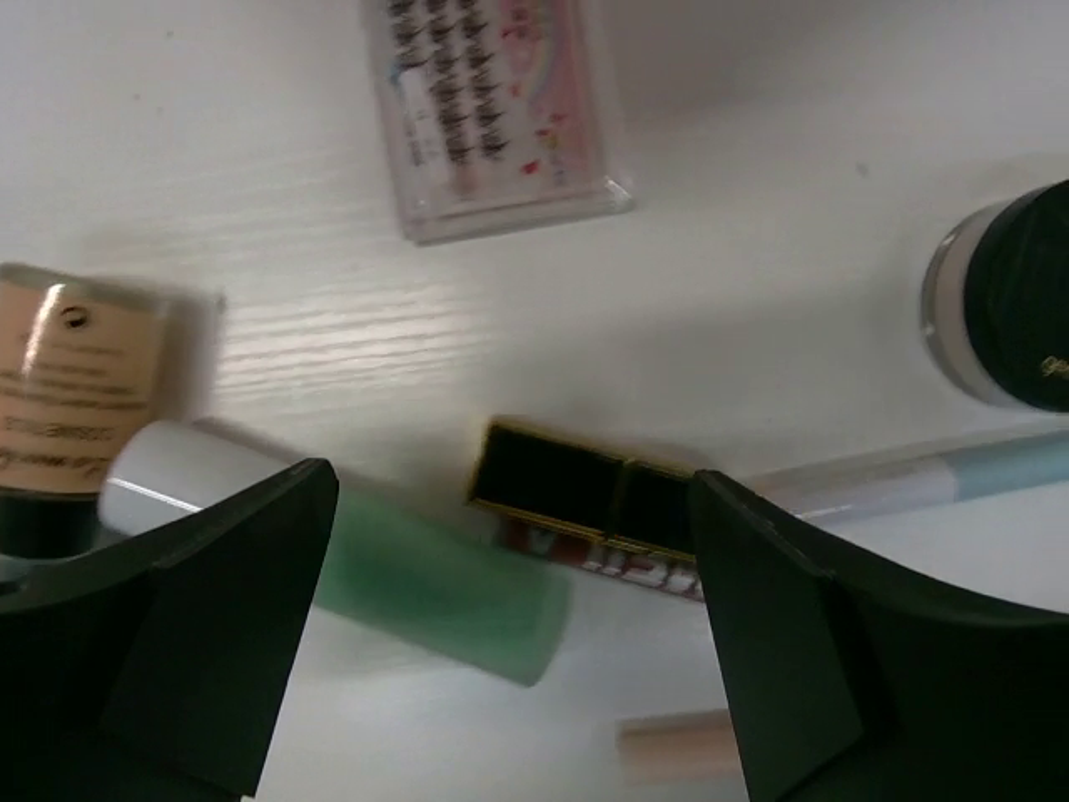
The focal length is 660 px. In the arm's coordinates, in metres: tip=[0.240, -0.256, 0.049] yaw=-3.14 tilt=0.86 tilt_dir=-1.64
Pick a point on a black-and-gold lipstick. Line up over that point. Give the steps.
Black-and-gold lipstick: pixel (585, 495)
Where the gripper would land: (505, 471)
Offset right in the picture ≈ 0.021 m
Offset up in the picture ≈ -0.006 m
Picture right, in the arm's axes = (cos(yaw), sin(yaw)) = (cos(-3.14), sin(-3.14)) = (-1.000, -0.002)
Picture up, in the arm's axes = (-sin(yaw), cos(yaw)) = (0.002, -1.000)
Move = offset right × picture right + offset up × picture up = 0.021 × (-1.000, -0.002) + (-0.006) × (0.002, -1.000) = (-0.021, 0.006) m
Target = tip + move = (0.240, -0.256) + (-0.021, 0.006) = (0.219, -0.250) m
Distance to move = √((-0.021)² + 0.006²) = 0.022 m
Already lined up (within 0.02 m)? 0.022 ≥ 0.02, so no
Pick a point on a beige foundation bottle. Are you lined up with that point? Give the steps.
Beige foundation bottle: pixel (74, 410)
Where the gripper would land: (505, 471)
Offset right in the picture ≈ -0.100 m
Offset up in the picture ≈ 0.015 m
Picture right, in the arm's axes = (cos(yaw), sin(yaw)) = (cos(-3.14), sin(-3.14)) = (-1.000, -0.002)
Picture up, in the arm's axes = (-sin(yaw), cos(yaw)) = (0.002, -1.000)
Move = offset right × picture right + offset up × picture up = -0.100 × (-1.000, -0.002) + 0.015 × (0.002, -1.000) = (0.100, -0.015) m
Target = tip + move = (0.240, -0.256) + (0.100, -0.015) = (0.340, -0.271) m
Distance to move = √(0.100² + (-0.015)²) = 0.101 m
Lined up (within 0.02 m)? 0.101 ≥ 0.02, so no
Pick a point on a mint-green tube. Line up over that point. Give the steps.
Mint-green tube: pixel (445, 585)
Where the gripper would land: (505, 471)
Offset right in the picture ≈ -0.015 m
Offset up in the picture ≈ -0.028 m
Picture right, in the arm's axes = (cos(yaw), sin(yaw)) = (cos(-3.14), sin(-3.14)) = (-1.000, -0.002)
Picture up, in the arm's axes = (-sin(yaw), cos(yaw)) = (0.002, -1.000)
Move = offset right × picture right + offset up × picture up = -0.015 × (-1.000, -0.002) + (-0.028) × (0.002, -1.000) = (0.015, 0.028) m
Target = tip + move = (0.240, -0.256) + (0.015, 0.028) = (0.255, -0.228) m
Distance to move = √(0.015² + 0.028²) = 0.032 m
Already lined up (within 0.02 m)? 0.032 ≥ 0.02, so no
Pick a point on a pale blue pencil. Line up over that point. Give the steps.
Pale blue pencil: pixel (936, 477)
Where the gripper would land: (505, 471)
Offset right in the picture ≈ 0.124 m
Offset up in the picture ≈ -0.003 m
Picture right, in the arm's axes = (cos(yaw), sin(yaw)) = (cos(-3.14), sin(-3.14)) = (-1.000, -0.002)
Picture up, in the arm's axes = (-sin(yaw), cos(yaw)) = (0.002, -1.000)
Move = offset right × picture right + offset up × picture up = 0.124 × (-1.000, -0.002) + (-0.003) × (0.002, -1.000) = (-0.124, 0.003) m
Target = tip + move = (0.240, -0.256) + (-0.124, 0.003) = (0.116, -0.253) m
Distance to move = √((-0.124)² + 0.003²) = 0.124 m
Already lined up (within 0.02 m)? 0.124 ≥ 0.02, so no
